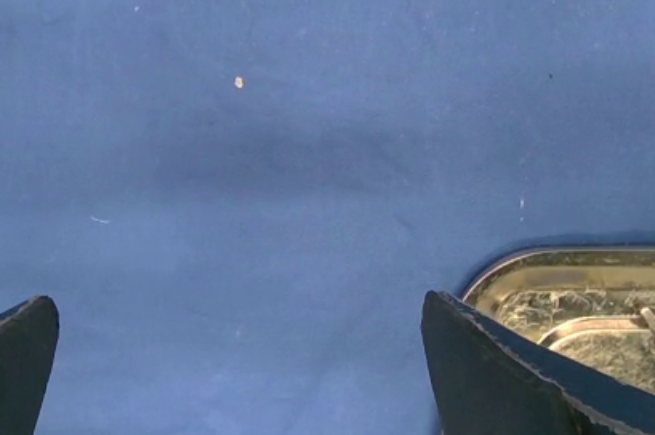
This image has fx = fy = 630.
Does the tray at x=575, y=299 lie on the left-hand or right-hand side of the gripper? right
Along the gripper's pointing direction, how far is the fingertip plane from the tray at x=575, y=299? approx. 2.0 inches
